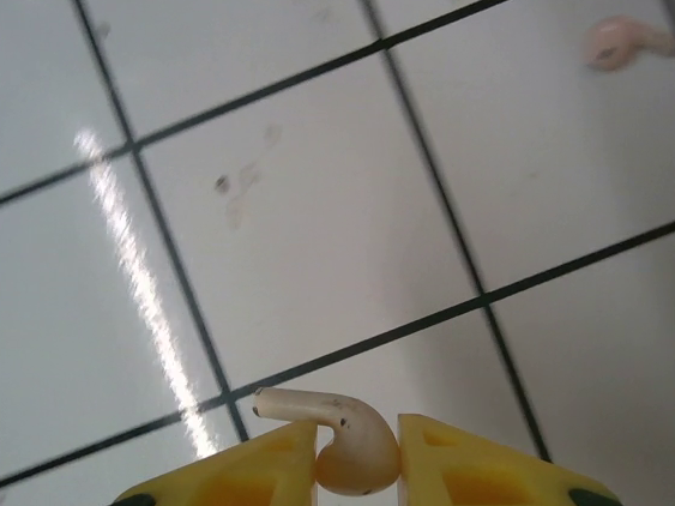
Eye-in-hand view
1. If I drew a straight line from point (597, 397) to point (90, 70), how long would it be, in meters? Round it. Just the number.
0.22
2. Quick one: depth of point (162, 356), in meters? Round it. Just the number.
0.18
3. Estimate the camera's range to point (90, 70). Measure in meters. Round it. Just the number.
0.18
